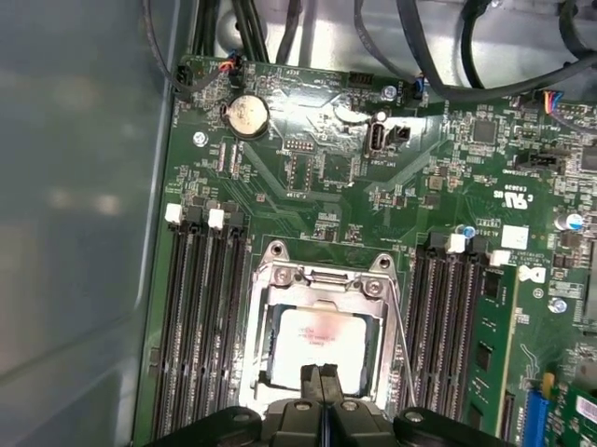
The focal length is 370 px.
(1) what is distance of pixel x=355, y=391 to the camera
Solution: 18.4 cm
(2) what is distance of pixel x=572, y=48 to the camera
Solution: 18.3 cm
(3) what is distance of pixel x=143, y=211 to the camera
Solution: 18.1 cm
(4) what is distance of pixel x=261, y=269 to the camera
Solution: 19.0 cm
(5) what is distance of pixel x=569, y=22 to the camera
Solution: 18.1 cm
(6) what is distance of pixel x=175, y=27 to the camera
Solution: 18.9 cm
